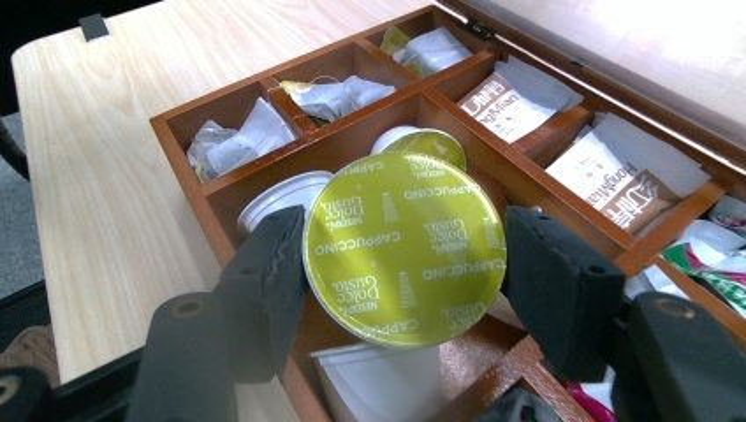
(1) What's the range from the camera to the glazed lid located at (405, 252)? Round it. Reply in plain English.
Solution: The camera is separated from the glazed lid located at (405, 252) by 8cm.
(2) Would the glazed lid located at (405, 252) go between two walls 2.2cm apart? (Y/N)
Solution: N
